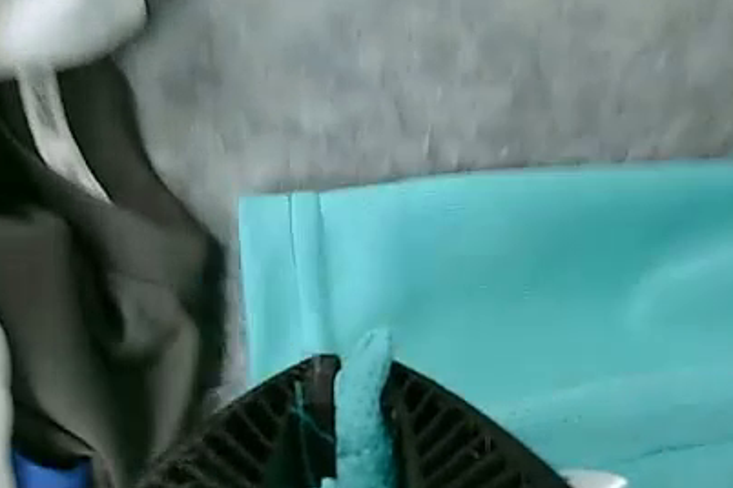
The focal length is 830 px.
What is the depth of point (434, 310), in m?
0.20
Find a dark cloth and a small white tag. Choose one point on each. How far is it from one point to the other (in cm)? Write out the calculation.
Dark cloth: at (104, 295), depth ≈ 22.0 cm
Small white tag: at (39, 91), depth ≈ 22.2 cm
Offset across the image ≈ 5.7 cm
Depth offset = 22.2 − 22.0 = 0.2 cm
Straight-line distance = √(offset across the image² + depth offset²) = √(5.7² + 0.2²) = 5.7 cm
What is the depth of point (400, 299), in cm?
19.6
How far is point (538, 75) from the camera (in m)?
0.21
